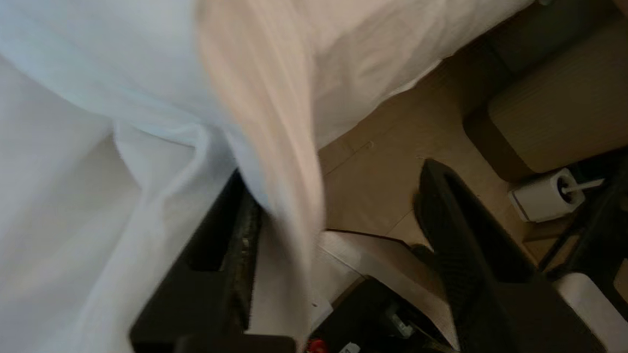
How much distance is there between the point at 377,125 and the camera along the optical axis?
2.923ft

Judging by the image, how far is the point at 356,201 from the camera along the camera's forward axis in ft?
2.678

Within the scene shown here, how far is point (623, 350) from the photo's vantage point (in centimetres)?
30.3

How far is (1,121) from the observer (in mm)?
164

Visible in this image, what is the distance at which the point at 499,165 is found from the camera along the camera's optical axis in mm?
1019

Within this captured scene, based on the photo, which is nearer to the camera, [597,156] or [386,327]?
[386,327]

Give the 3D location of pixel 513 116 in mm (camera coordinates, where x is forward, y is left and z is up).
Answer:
(927, -524, 157)

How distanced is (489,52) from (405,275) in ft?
3.018

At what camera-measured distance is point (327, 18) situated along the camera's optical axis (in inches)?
10.25

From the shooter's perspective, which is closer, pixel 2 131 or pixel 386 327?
pixel 2 131

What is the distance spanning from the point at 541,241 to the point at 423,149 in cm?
41.8

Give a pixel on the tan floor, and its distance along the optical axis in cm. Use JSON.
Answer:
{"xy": [376, 176], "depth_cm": 85.7}

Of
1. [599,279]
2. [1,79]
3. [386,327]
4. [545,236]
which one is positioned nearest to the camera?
[1,79]

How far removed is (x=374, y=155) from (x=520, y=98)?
1.338 ft

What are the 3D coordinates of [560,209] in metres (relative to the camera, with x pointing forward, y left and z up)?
(0.930, -0.654, -0.088)

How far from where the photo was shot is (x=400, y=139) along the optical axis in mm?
912

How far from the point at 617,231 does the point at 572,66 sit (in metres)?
0.586

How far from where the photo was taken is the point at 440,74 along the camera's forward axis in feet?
3.379
